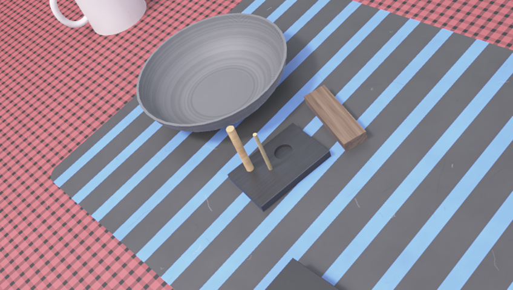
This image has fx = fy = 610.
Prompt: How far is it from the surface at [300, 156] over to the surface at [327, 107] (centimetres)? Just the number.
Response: 6.8

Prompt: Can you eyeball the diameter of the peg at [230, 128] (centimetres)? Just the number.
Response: 0.8

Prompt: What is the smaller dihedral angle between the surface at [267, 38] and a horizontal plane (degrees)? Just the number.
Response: 54

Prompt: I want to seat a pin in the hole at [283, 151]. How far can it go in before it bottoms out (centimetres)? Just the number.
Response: 0.4

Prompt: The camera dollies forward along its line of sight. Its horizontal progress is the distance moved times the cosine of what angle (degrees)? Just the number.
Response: 46

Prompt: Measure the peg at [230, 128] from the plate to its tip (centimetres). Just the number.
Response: 6.5

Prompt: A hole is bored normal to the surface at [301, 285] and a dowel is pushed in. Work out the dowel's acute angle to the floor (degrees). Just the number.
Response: 90

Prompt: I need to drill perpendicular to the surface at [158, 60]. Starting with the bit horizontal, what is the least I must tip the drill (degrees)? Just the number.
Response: 24

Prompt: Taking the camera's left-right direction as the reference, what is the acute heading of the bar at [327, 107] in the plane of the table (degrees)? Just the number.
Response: 65

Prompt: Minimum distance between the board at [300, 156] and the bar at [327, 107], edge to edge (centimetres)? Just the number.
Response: 1.5

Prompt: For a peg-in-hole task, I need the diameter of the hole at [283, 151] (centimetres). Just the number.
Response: 2.0

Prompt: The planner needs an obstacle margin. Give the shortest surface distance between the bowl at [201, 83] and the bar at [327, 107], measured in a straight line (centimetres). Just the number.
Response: 3.2

